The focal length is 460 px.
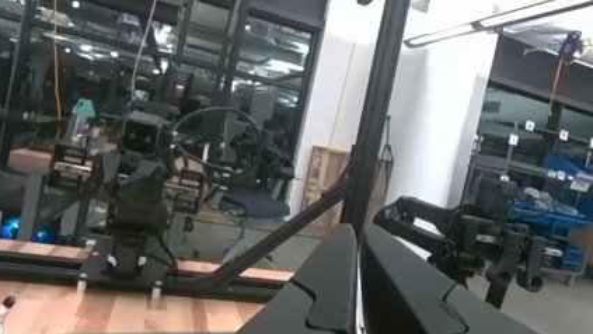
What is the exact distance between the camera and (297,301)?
68mm

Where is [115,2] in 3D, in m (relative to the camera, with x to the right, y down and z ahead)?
(-1.480, -1.357, 3.823)

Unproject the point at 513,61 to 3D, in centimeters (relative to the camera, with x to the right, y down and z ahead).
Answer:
(228.4, -111.3, 460.7)

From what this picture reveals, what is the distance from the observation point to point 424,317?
63 millimetres

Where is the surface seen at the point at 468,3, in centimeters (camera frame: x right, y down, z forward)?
(140.7, -133.2, 359.8)

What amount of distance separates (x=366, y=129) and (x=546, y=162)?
443.3cm

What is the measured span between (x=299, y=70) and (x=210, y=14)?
1.06 meters

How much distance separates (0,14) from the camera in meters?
3.71

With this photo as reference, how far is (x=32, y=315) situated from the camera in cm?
59.6

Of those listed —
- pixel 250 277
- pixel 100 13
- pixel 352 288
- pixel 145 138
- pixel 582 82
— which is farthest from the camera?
pixel 582 82

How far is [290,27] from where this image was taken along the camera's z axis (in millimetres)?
4621

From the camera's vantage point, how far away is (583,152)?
4.52 m

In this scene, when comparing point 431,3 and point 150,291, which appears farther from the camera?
point 431,3

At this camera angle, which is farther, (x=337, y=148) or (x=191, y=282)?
(x=337, y=148)

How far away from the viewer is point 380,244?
0.298 ft

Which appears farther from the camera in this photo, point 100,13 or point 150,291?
point 100,13

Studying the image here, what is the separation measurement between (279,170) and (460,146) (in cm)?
218.9

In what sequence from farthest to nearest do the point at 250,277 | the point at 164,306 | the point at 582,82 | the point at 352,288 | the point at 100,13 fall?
the point at 582,82
the point at 100,13
the point at 250,277
the point at 164,306
the point at 352,288

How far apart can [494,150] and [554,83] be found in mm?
1030

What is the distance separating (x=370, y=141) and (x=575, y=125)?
4.84 meters

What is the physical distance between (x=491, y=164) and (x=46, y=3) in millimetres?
4240

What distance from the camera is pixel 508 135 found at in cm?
451.1

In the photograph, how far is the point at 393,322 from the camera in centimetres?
7.6
